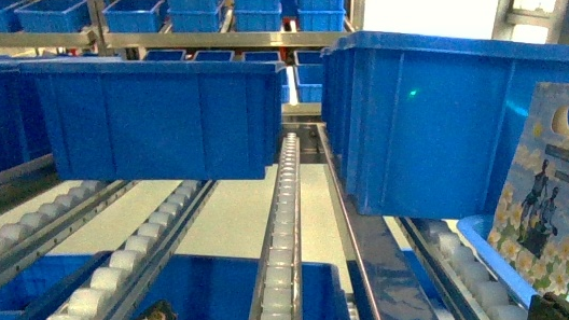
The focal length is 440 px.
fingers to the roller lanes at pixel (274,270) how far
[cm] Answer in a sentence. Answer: It measures 29.6 cm.
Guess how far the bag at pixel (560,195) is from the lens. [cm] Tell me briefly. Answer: Close to 29.6 cm.
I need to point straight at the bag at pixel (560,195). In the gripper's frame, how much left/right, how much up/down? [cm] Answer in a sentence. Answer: The gripper should go 15.9 cm right and 6.9 cm down.
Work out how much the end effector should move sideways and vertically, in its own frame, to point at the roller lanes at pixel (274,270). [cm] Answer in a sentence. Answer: Go 4.7 cm left and 17.3 cm down.
